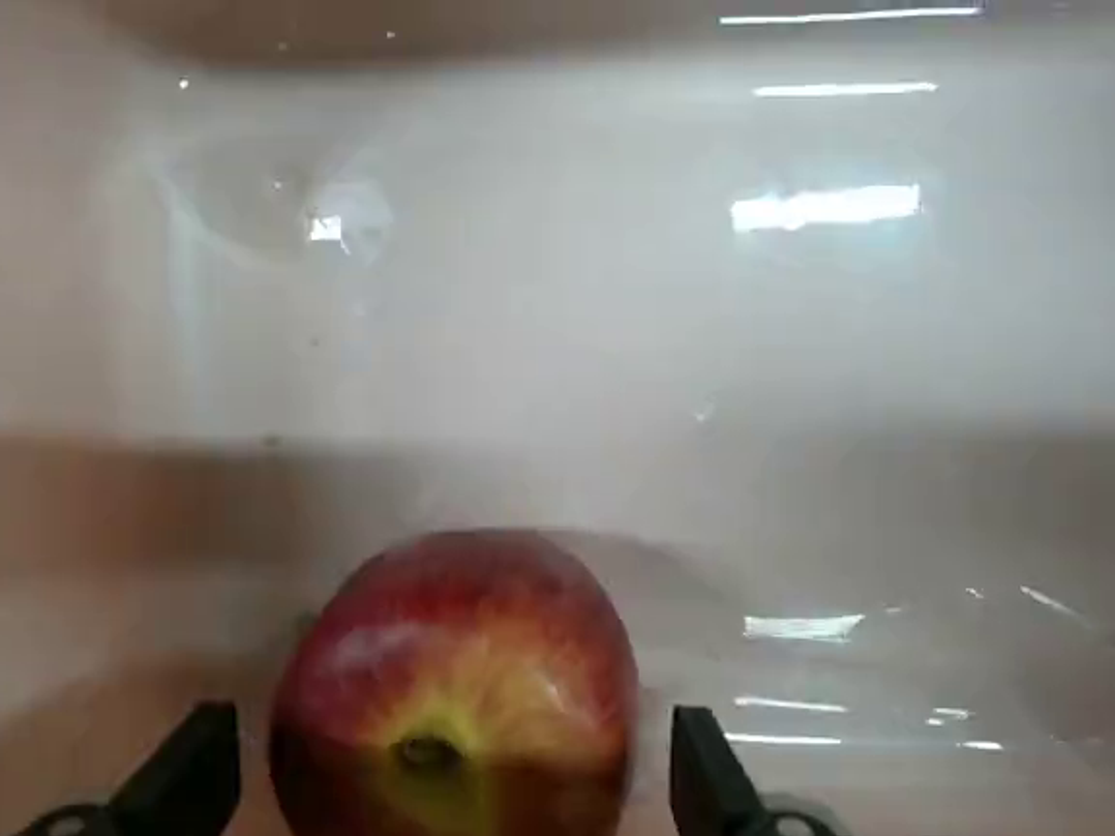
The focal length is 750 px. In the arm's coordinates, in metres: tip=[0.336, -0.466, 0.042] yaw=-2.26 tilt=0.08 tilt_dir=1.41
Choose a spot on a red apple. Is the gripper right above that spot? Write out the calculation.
Red apple: pixel (457, 715)
Where the gripper would land: (459, 718)
Error right in the image ≈ 0.003 m
Error up in the image ≈ 0.013 m
Image right, in the arm's axes = (cos(yaw), sin(yaw)) = (cos(-2.26), sin(-2.26)) = (-0.636, -0.772)
Image up, in the arm's axes = (-sin(yaw), cos(yaw)) = (0.772, -0.636)
Move = error right × image right + error up × image up = 0.003 × (-0.636, -0.772) + 0.013 × (0.772, -0.636) = (0.008, -0.011) m
Target = tip + move = (0.336, -0.466) + (0.008, -0.011) = (0.344, -0.477) m
Distance to move = √(0.008² + (-0.011)²) = 0.014 m
Lined up (within 0.02 m)? 0.014 < 0.02, so yes
